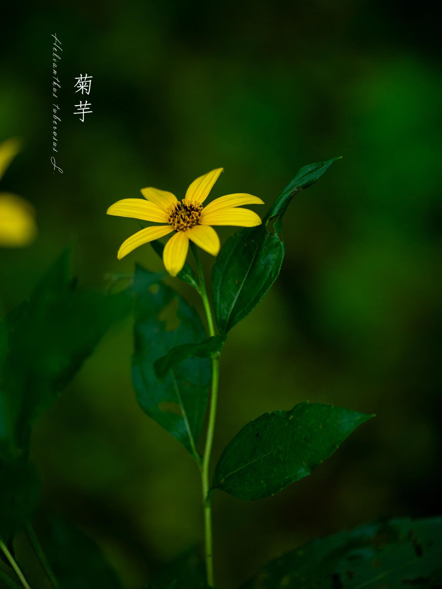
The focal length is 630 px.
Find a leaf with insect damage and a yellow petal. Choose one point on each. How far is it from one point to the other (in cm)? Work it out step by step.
Leaf with insect damage: pixel (255, 256), depth ≈ 28.0 cm
Yellow petal: pixel (230, 217), depth ≈ 27.3 cm
Difference across the image ≈ 2.0 cm
Depth difference = 28.0 - 27.3 = 0.7 cm
Total distance = √(difference across the image² + depth difference²) = √(2.0² + 0.7²) = 2.1 cm
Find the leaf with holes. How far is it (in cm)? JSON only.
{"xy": [183, 377], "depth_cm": 31.7}
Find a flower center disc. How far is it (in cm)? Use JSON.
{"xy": [184, 215], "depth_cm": 28.8}
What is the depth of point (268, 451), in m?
0.264
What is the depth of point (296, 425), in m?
0.254
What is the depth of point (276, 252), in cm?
27.2
